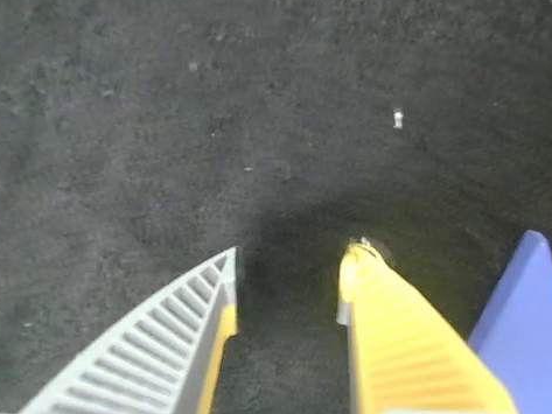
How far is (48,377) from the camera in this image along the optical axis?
5.42 inches

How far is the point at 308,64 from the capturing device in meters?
0.12

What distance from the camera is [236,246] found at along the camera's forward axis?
128mm

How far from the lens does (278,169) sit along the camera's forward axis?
124 mm

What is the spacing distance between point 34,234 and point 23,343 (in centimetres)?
2.9

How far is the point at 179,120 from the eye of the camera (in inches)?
4.78

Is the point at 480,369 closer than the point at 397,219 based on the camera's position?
Yes

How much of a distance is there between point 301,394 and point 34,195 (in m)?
0.08

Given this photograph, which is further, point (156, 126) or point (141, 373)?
point (156, 126)

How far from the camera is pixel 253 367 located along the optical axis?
0.14 m

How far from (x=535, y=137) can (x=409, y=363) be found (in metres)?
0.07

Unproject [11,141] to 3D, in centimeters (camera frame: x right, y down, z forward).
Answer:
(-6.1, -1.5, 12.2)

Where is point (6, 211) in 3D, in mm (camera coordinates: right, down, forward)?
(-64, 1, 127)

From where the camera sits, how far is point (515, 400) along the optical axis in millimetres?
135

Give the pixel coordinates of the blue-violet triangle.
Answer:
(532,355)

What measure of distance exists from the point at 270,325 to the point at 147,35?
0.07 m

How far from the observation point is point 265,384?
13.8 centimetres
